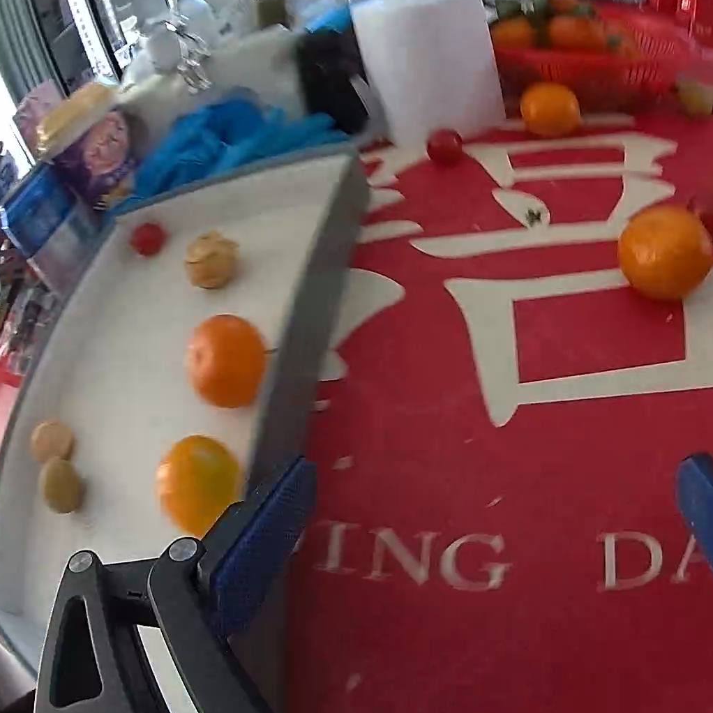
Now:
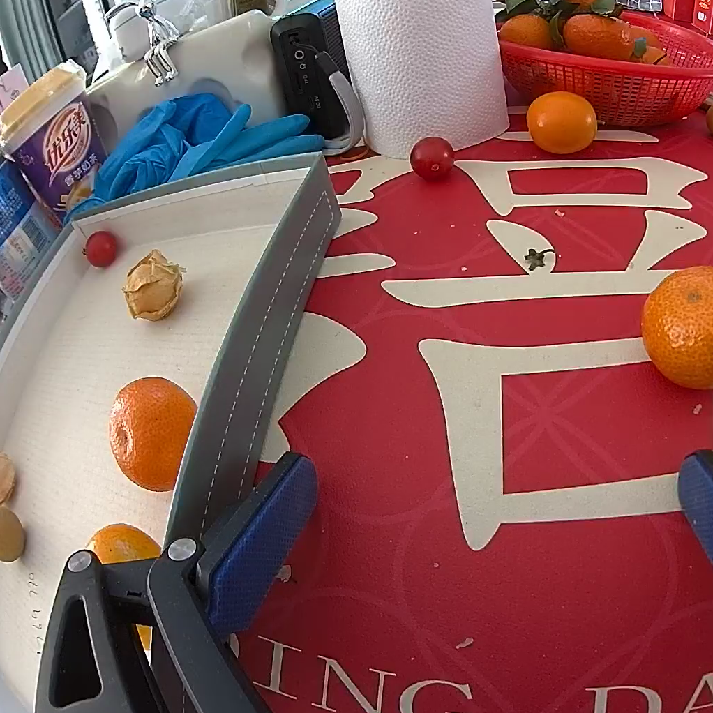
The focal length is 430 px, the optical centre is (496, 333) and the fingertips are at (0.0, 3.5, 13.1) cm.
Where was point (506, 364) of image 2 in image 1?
[515, 292]
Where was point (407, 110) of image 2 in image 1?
[419, 107]
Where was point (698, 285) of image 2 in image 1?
[656, 218]
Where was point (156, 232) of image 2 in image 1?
[202, 220]
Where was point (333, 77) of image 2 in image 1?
[354, 81]
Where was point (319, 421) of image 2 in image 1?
[369, 345]
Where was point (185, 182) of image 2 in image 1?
[228, 174]
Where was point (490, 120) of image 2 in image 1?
[490, 112]
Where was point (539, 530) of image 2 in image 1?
[549, 408]
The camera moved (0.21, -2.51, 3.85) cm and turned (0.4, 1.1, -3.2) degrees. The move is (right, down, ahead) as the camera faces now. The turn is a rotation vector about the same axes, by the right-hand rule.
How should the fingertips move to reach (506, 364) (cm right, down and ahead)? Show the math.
Match in image 1: (515, 292)
Lens distortion: small
Without the rotation = (515, 292) rotated by (-0.4, -1.1, 3.2) degrees = (509, 296)
Parallax in y = 296 - 364 = -68 px
Pixels from centre = 296 - 333 = -37 px
Depth = (focal length · move down - pixels from centre · move ahead) / parallax = (430 · (-2.51) - (-37) · 3.85) / (-68) = (-1079.3 - (-142.45)) / (-68) = -936.85 / (-68) = 13.8 cm
Right of the camera = (x - centre x) · depth / focal length = (506 - 496) · 13.8 / 430 = 0.3 cm
Down from the camera = (y - centre y) · depth / focal length = (364 - 333) · 13.8 / 430 = 1.0 cm
From the fingertips = (right, down, depth) - fingertips = (0.3, 1.0, 13.8) - (0.0, 3.5, 13.1) = (0.3, -2.5, 0.7) cm
Between the fingers? no
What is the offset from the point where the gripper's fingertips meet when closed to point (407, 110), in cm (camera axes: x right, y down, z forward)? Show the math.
Match in image 1: (419, 107)
Lens distortion: too large to triangulate
Depth ≈ 19.3 cm
Right of the camera ≈ -4.5 cm
Down from the camera ≈ -11.3 cm
From the fingertips = (right, down, depth) - fingertips = (-4.5, -11.3, 19.3) - (0.0, 3.5, 13.1) = (-4.5, -14.8, 6.2) cm
Between the fingers? no
